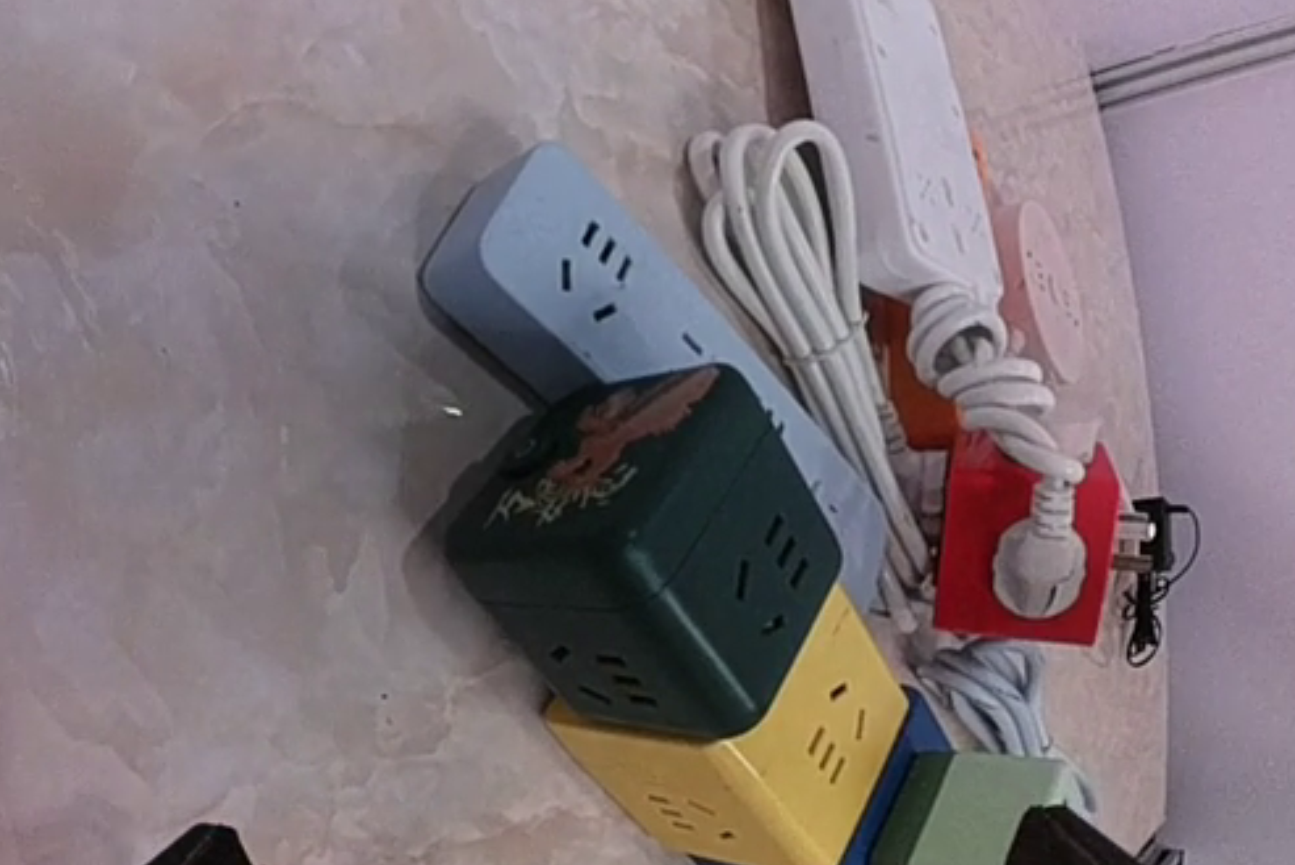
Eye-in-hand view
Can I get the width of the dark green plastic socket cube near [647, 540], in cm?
Roughly 7.0 cm
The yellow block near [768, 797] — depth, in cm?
Roughly 19.2 cm
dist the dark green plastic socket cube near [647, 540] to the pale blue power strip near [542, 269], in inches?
Roughly 2.9 in
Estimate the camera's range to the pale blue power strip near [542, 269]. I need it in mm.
Roughly 207 mm
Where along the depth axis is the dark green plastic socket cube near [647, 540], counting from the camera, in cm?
Roughly 16.1 cm
